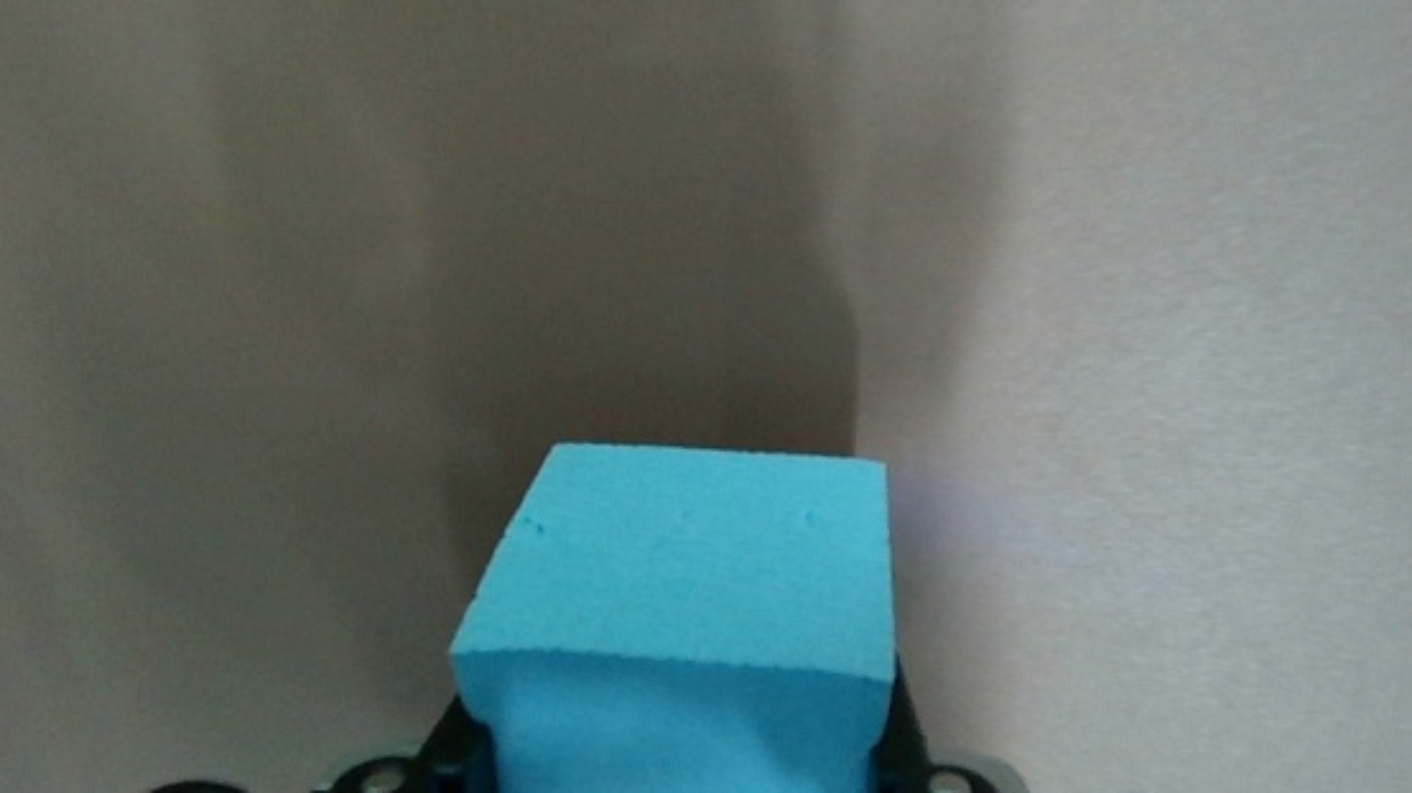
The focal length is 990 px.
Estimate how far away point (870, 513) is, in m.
0.154
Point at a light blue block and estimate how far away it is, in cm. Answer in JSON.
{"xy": [676, 641], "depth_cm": 12.5}
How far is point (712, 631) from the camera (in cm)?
12.7
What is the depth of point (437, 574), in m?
0.225
